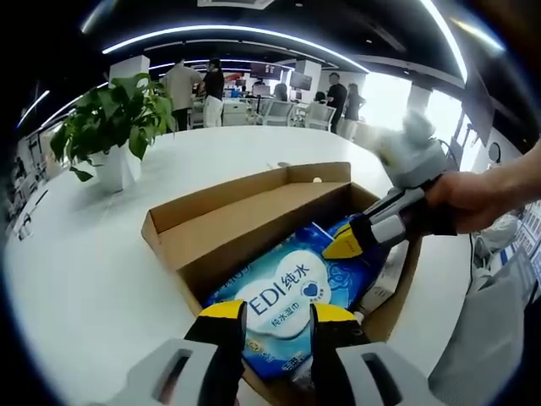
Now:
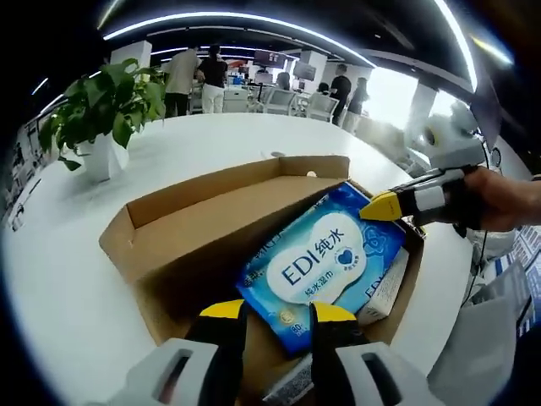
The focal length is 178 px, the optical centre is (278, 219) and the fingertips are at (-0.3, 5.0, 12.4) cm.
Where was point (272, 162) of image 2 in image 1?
[280, 172]
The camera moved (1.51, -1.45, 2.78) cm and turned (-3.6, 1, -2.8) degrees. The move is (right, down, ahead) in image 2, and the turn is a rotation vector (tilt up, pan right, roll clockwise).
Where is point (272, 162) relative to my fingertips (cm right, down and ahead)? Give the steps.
Match in image 1: (280, 172)
Lens distortion: small
Without the rotation = (280, 172) rotated by (3.6, -1, 2.8) degrees = (280, 160)
Disparity in x = 280 - 272 = 8 px, too small to triangulate
Depth by eye ≈ 33.7 cm
Right of the camera ≈ -1.2 cm
Down from the camera ≈ -11.1 cm
Offset = (right, down, depth) - fingertips = (-1.2, -11.1, 33.7) - (-0.3, 5.0, 12.4) = (-0.9, -16.1, 21.3) cm
Would the fingertips close on that exact spot? no
